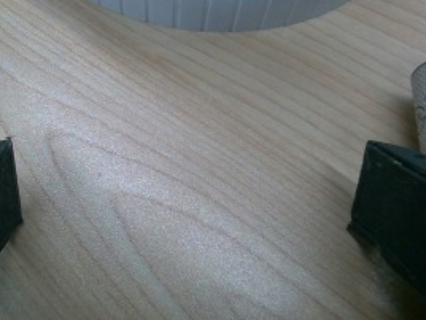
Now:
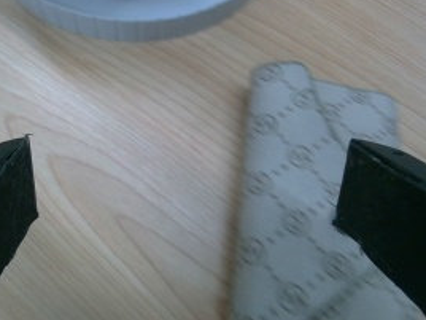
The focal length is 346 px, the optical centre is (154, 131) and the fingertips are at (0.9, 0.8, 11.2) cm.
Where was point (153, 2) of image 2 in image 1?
out of view
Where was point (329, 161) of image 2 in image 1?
out of view
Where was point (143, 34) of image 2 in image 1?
[240, 19]
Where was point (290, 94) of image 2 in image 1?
out of view
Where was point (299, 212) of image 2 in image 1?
out of view
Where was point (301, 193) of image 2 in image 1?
out of view
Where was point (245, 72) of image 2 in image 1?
[390, 73]
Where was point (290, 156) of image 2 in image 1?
out of view
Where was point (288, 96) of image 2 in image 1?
out of view
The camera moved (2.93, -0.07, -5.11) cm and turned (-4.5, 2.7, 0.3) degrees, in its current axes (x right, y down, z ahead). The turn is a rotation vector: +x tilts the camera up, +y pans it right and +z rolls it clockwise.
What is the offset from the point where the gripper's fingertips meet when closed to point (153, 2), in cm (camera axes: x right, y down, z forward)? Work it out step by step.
In image 1: out of view, so can't triangulate
Depth: about 16.6 cm
Right of the camera = (x - centre x) * depth / focal length = (153 - 154) * 16.6 / 346 = 0.0 cm
Down from the camera = (y - centre y) * depth / focal length = (2 - 131) * 16.6 / 346 = -6.2 cm
From the fingertips = (right, down, depth) - fingertips = (0.0, -6.2, 16.6) - (0.9, 0.8, 11.2) = (-0.9, -7.0, 5.4) cm
Between the fingers? no
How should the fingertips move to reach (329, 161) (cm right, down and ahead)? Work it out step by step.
In image 1: out of view, so can't triangulate
Depth: about 12.4 cm
Right of the camera = (x - centre x) * depth / focal length = (329 - 154) * 12.4 / 346 = 6.3 cm
Down from the camera = (y - centre y) * depth / focal length = (161 - 131) * 12.4 / 346 = 1.1 cm
From the fingertips = (right, down, depth) - fingertips = (6.3, 1.1, 12.4) - (0.9, 0.8, 11.2) = (5.4, 0.3, 1.2) cm
Between the fingers? no
